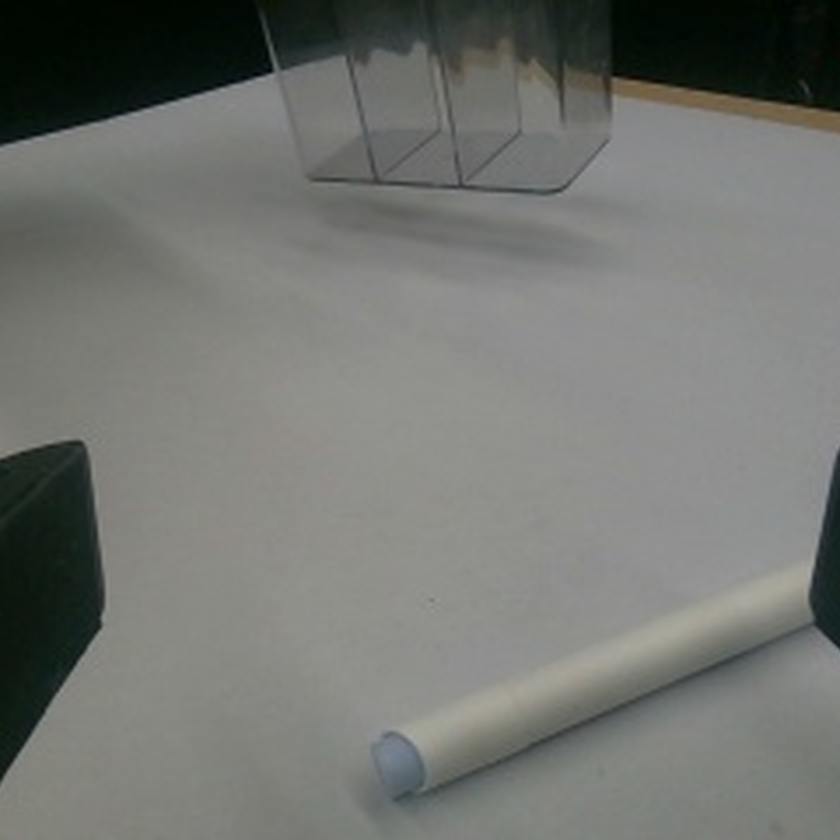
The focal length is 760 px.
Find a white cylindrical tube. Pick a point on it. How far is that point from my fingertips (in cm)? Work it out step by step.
Where the fingertips would meet: pixel (433, 464), depth ≈ 11.2 cm
White cylindrical tube: pixel (603, 680), depth ≈ 14.7 cm
Ahead = object depth − fingertip depth = 14.7 − 11.2 = 3.5 cm
Right of the fingertips ≈ 3.6 cm
Down from the fingertips ≈ 4.4 cm
Total distance = √(ahead² + right² + down²) = √(3.5² + 3.6² + 4.4²) = 6.7 cm
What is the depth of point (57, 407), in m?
0.265
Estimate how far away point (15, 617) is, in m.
0.071
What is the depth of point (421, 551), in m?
0.193
